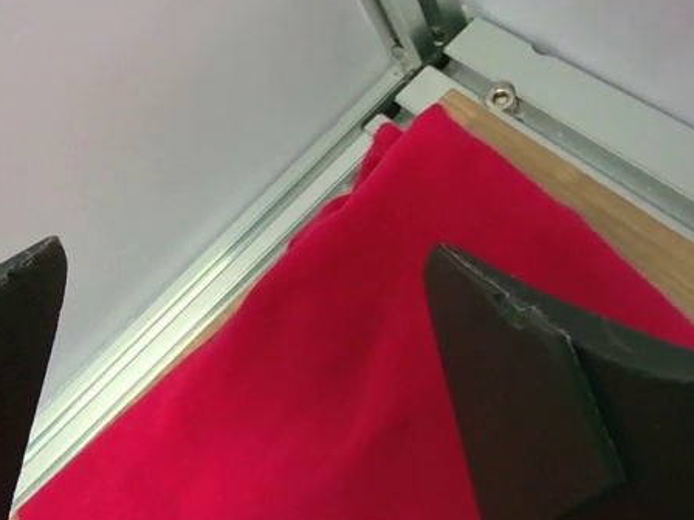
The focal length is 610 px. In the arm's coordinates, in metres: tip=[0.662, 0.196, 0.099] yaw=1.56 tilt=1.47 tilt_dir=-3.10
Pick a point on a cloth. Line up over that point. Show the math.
Cloth: pixel (302, 437)
Going straight down, the gripper lands at: (347, 343)
Gap right in the image ≈ -0.019 m
Gap up in the image ≈ -0.028 m
Image right, in the arm's axes = (cos(yaw), sin(yaw)) = (cos(1.56), sin(1.56)) = (0.011, 1.000)
Image up, in the arm's axes = (-sin(yaw), cos(yaw)) = (-1.000, 0.011)
Move = gap right · image right + gap up · image up = -0.019 · (0.011, 1.000) + (-0.028) · (-1.000, 0.011) = (0.028, -0.019) m
Target = tip + move = (0.662, 0.196) + (0.028, -0.019) = (0.690, 0.177) m
Length of the move = √(0.028² + (-0.019)²) = 0.034 m
Lined up before moving (within 0.02 m)? 0.034 ≥ 0.02, so no
